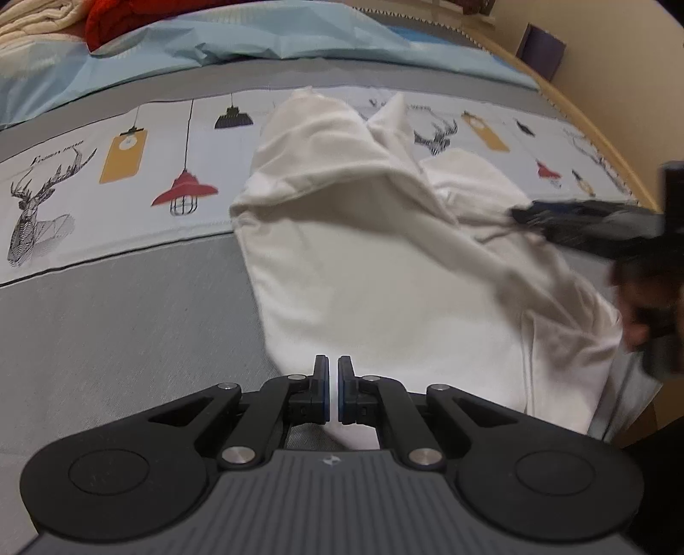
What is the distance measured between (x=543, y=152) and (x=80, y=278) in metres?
0.82

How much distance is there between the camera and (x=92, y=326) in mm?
237

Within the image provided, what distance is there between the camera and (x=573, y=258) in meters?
0.38

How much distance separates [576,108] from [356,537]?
120.2 centimetres

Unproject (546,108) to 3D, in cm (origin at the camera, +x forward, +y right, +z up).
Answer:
(71.0, 65.9, 55.5)

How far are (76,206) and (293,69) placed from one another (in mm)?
474

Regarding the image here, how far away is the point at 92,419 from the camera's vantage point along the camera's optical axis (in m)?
0.20

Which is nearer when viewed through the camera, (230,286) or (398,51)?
(230,286)

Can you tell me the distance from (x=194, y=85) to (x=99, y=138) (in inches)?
8.11

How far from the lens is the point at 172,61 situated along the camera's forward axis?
491mm

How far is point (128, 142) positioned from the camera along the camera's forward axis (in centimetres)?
36.6

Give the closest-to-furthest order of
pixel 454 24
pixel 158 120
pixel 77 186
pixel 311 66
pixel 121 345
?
pixel 121 345 < pixel 77 186 < pixel 158 120 < pixel 311 66 < pixel 454 24

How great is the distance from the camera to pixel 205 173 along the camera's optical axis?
0.35 meters

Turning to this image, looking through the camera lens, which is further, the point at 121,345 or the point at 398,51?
the point at 398,51

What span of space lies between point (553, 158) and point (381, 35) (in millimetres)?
500

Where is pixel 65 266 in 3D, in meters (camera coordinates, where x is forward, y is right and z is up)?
(0.259, -0.299, 0.023)

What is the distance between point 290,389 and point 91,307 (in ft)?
0.88

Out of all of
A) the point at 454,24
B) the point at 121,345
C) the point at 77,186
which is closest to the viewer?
the point at 121,345

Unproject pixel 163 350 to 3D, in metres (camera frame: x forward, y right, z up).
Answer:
(0.242, -0.147, -0.055)

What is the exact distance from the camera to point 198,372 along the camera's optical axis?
0.784 ft

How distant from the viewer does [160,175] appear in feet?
1.11

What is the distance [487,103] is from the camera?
1.958ft
